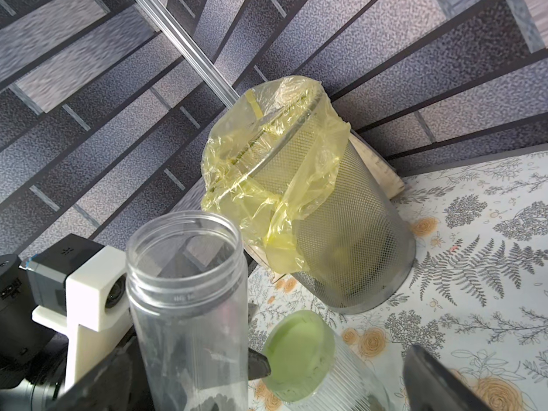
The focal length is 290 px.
find the forward offset of the yellow bag seen at (277,144) from the fingertips along the gripper's pointing direction
(in metres)

0.27 metres.

Left or right: which way must the jaws travel to line up with the yellow bag seen at (277,144)?

Right.

